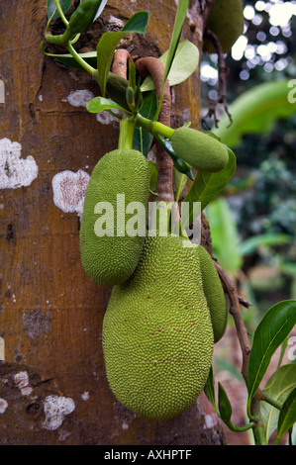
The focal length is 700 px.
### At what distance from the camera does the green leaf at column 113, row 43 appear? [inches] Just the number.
41.5

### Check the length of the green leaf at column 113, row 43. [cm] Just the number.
12.6

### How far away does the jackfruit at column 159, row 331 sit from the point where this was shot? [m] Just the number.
1.007

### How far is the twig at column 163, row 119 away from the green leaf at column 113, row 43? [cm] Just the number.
14.7

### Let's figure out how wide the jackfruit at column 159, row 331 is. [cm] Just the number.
16.0

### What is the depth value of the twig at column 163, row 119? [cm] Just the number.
112.3

